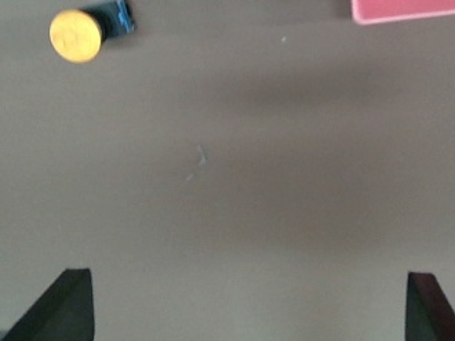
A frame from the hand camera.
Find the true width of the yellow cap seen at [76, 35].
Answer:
About 4.0 cm
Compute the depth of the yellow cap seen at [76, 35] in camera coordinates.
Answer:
About 39.3 cm
